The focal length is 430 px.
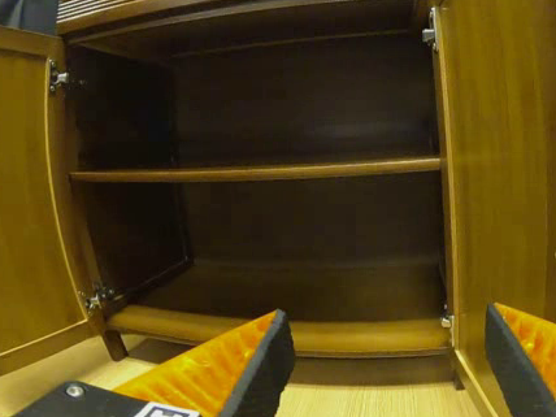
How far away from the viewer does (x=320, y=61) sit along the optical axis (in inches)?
30.82

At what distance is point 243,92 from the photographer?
84.5cm

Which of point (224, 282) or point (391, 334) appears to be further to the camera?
point (224, 282)

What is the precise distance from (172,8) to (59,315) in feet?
1.824

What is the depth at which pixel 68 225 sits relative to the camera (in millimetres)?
610

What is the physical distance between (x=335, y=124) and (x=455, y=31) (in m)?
0.474

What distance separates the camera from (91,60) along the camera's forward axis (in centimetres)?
63.1

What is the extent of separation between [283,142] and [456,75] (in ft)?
1.689

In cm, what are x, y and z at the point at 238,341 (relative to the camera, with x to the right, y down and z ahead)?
(-1.7, 5.5, 14.6)

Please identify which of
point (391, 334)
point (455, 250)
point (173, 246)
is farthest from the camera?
point (173, 246)

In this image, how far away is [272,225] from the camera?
0.904 metres

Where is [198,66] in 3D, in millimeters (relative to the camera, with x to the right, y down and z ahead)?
(-189, -341, 860)

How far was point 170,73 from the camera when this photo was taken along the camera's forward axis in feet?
2.868

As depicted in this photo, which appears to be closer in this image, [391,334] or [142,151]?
[391,334]

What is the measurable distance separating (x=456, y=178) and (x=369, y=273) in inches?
17.88

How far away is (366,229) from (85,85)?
2.041 feet

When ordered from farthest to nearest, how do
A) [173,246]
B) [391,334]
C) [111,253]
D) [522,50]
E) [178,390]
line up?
1. [173,246]
2. [111,253]
3. [391,334]
4. [522,50]
5. [178,390]

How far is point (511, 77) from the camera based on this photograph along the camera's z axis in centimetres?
22.0

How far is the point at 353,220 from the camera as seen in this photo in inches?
33.40

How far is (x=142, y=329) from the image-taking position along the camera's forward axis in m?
0.660

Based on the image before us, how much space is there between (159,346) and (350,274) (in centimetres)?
42.1

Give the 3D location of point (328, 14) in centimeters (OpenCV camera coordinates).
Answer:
(6.2, -30.9, 52.5)

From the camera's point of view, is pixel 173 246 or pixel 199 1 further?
pixel 173 246
